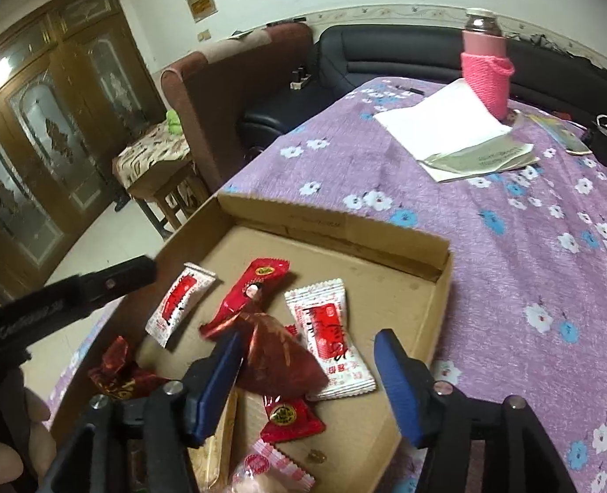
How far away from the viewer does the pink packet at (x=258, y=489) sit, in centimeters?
9.3 cm
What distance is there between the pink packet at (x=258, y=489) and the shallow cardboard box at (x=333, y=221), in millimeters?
175 mm
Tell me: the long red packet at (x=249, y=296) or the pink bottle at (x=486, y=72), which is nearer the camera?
The long red packet
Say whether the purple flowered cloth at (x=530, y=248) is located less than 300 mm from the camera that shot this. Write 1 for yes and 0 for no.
1
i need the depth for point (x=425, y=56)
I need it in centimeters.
96.4 cm
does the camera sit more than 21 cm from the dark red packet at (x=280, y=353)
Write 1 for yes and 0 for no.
0
